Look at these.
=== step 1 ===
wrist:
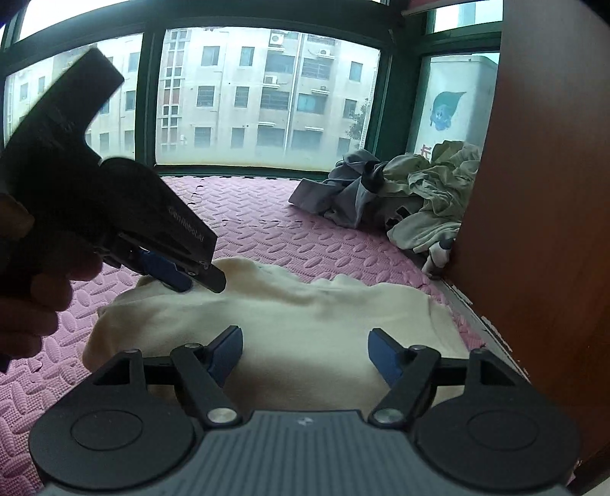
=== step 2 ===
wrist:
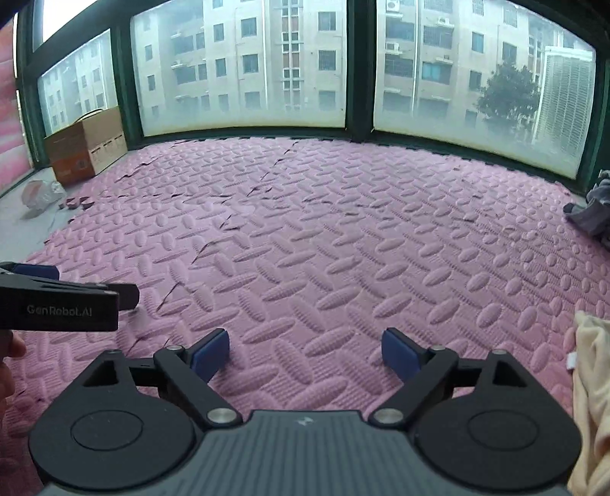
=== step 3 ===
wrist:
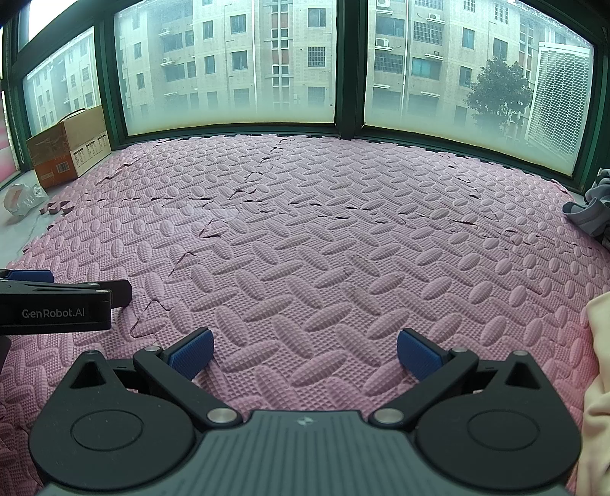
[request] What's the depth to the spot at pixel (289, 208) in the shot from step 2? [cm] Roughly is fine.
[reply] 30 cm
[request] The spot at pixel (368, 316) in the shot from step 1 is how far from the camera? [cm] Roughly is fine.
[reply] 22 cm
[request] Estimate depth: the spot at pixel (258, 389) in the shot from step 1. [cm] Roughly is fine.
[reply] 13 cm
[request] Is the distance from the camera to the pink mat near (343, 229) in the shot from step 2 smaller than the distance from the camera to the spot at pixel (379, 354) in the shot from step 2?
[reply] no
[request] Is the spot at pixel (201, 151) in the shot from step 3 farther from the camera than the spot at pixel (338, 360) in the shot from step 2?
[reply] yes
